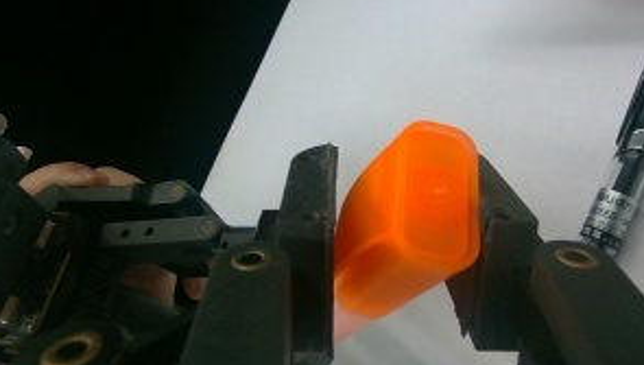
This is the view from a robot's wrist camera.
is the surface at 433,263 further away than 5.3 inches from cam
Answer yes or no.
No
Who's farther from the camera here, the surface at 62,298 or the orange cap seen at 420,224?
The surface at 62,298
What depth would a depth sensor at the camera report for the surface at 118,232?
Roughly 7 inches
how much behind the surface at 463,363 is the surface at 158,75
Roughly 32 inches
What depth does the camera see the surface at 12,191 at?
Roughly 6 inches
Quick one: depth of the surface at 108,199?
Roughly 7 inches
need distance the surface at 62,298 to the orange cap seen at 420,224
Roughly 6 inches
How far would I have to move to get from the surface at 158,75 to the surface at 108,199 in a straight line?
Roughly 35 inches
